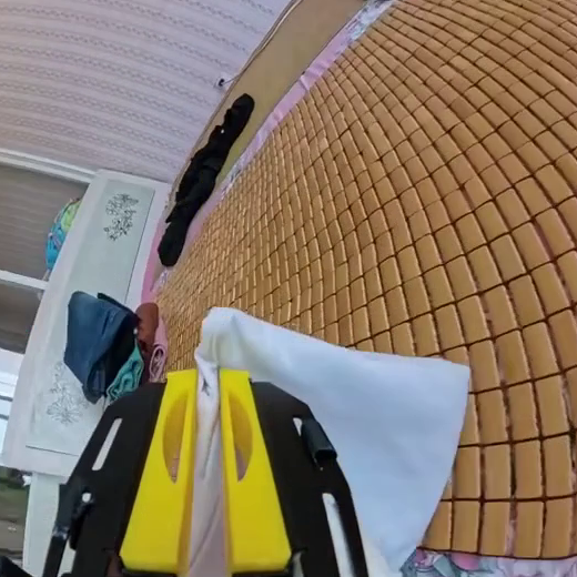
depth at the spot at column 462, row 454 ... 204 mm
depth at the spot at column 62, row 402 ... 1039 mm
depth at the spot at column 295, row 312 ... 460 mm
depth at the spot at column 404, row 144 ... 385 mm
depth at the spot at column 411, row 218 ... 342 mm
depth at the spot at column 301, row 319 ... 445 mm
